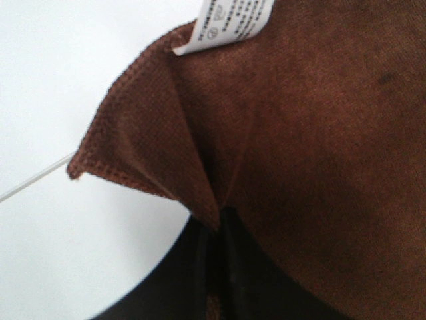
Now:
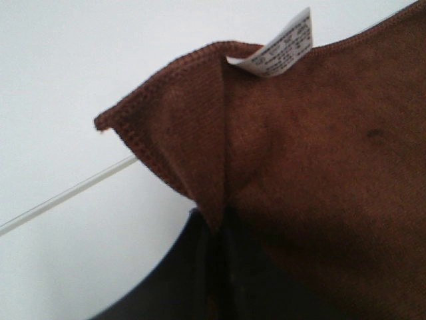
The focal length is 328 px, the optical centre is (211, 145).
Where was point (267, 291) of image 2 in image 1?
on the gripper
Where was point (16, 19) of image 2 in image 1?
out of view
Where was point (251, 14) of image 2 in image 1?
out of view
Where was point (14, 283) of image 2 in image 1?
[62, 194]
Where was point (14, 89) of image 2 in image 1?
[29, 53]
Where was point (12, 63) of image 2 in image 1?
[21, 28]
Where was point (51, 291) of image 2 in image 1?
[88, 198]
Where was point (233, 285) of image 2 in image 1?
on the gripper
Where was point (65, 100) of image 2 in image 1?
[73, 64]
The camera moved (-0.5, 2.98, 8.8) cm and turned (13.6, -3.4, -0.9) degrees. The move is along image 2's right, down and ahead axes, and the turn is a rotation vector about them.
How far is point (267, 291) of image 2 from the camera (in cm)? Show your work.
Same point in image 1: it moves with the camera, so can't triangulate
Depth by eye ≈ 6.9 cm
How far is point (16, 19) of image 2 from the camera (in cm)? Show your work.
Same point in image 1: out of view, so can't triangulate
Depth by eye ≈ 30.7 cm
